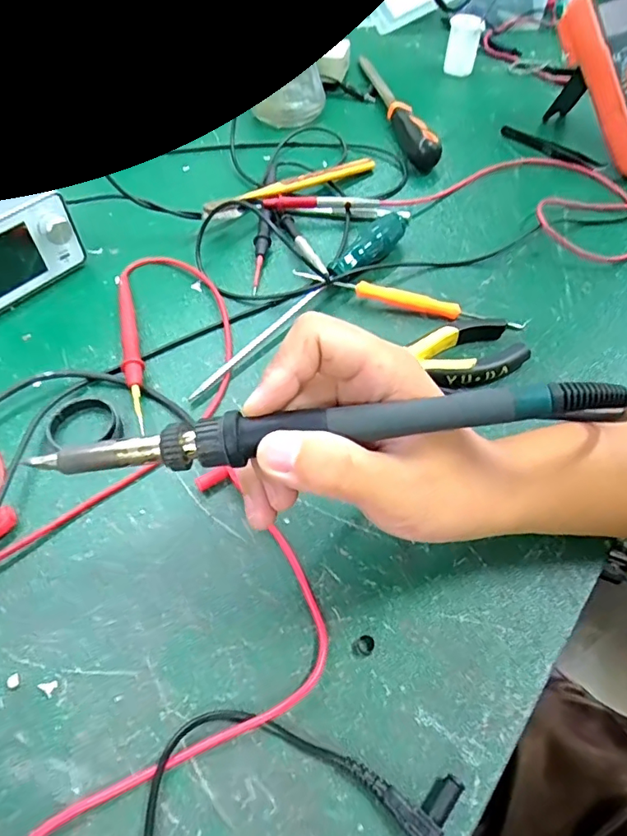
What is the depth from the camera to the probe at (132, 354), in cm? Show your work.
Opposite edges: (128, 272), (136, 418)
Actual size across the line of sight ≈ 10.3 cm
Size in pixels = sqrt((136 - 128)^2 + (418 - 272)^2) = 146 px
Focal length ≈ 530 px
Distance = focal length * actual size / size in pixels = 530 * 10.3 / 146 = 37.4 cm
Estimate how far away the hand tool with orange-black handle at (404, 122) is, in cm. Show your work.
Opposite edges: (358, 63), (437, 163)
Actual size across the line of sight ≈ 13.7 cm
Size in pixels = sqrt((437 - 358)^2 + (163 - 63)^2) = 127 px
Distance = focal length * actual size / size in pixels = 530 * 13.7 / 127 = 57.2 cm
